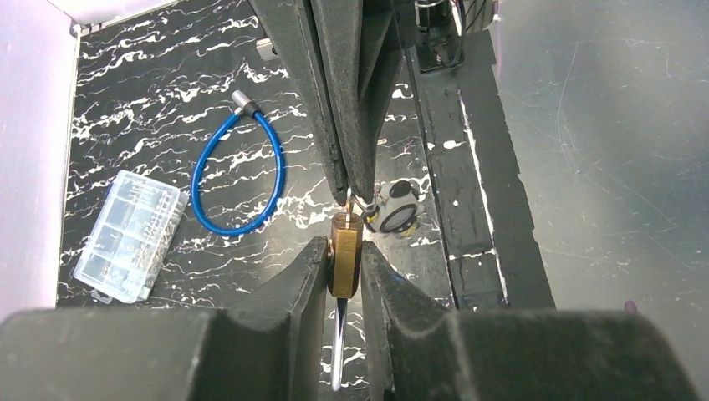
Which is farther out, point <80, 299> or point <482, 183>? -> Point <80, 299>.
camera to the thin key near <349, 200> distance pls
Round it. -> 0.14 m.
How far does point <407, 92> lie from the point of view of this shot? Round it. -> 0.58 m.
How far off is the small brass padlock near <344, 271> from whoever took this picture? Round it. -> 0.13 m.
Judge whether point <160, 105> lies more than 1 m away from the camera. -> No.
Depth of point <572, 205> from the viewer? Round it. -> 0.48 m.
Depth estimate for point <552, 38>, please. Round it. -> 0.54 m.
